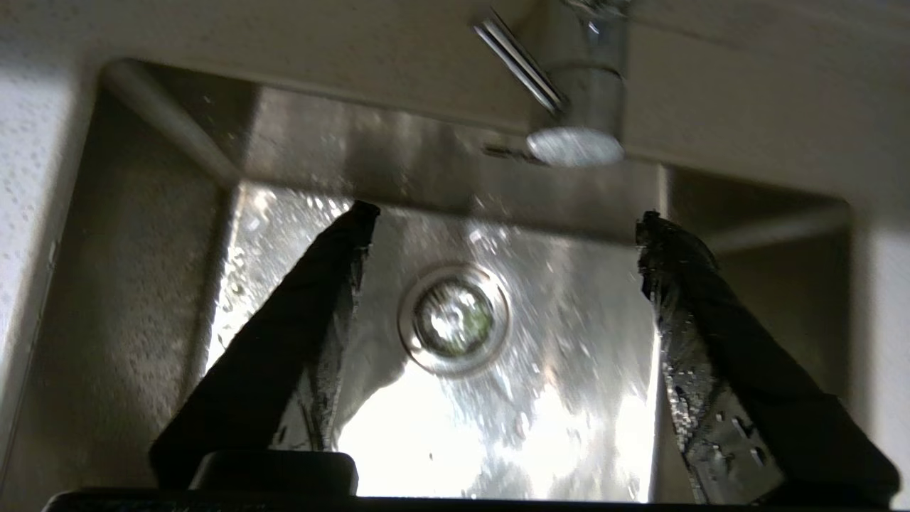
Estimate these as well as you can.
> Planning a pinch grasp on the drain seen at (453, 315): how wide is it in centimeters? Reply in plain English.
Measured across, the drain seen at (453, 315) comes to 12.0 cm.
